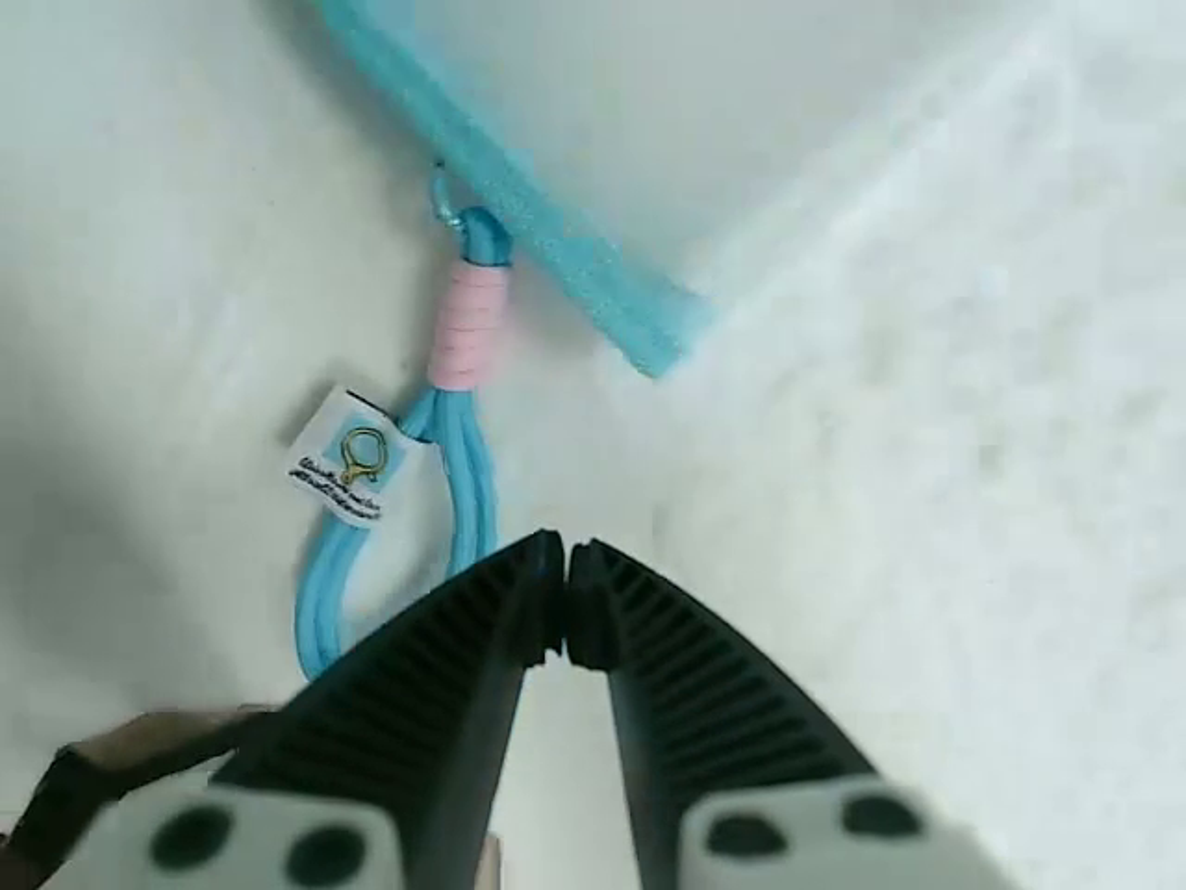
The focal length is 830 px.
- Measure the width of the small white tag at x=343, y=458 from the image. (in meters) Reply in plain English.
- Side to side, the width of the small white tag at x=343, y=458 is about 0.025 m.
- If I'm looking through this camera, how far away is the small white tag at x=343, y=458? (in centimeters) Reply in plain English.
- Measured from the camera, the small white tag at x=343, y=458 is 21.0 cm away.
